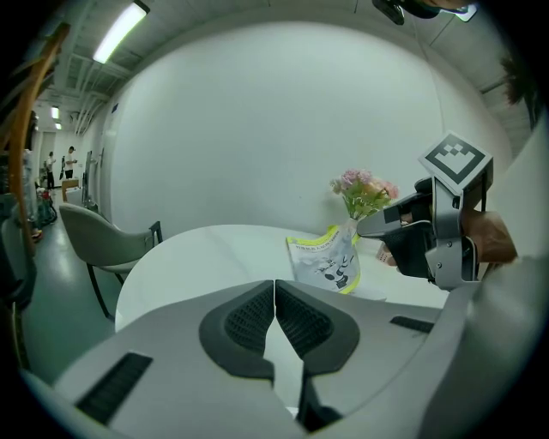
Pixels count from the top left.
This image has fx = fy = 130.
Prompt: Not the pixel distance, the real one: how far is the spot at pixel <316, 221> from the spot at pixel <244, 159>?
Response: They're about 45.5 cm apart.

Prompt: How far into the scene is the spot at pixel <316, 221>, counting from the camera?
Response: The camera is 58.8 cm from the spot at pixel <316, 221>.

Prompt: How far into the scene is the spot at pixel <244, 159>, counting from the camera?
Response: About 59.1 cm from the camera.

Prompt: Need the closer of the spot at pixel <170, 200> and the spot at pixel <233, 192> to the camera.
Response: The spot at pixel <233, 192>.

Prompt: The spot at pixel <177, 173> farther than the spot at pixel <207, 317> by?
Response: 63.0 cm more distance.

Prompt: i need the depth for the spot at pixel <244, 170>
Response: It's 60.2 cm away.

Prompt: Estimate the distance that separates the spot at pixel <170, 200> and the spot at pixel <233, 192>.
Response: Estimated: 50.4 cm.

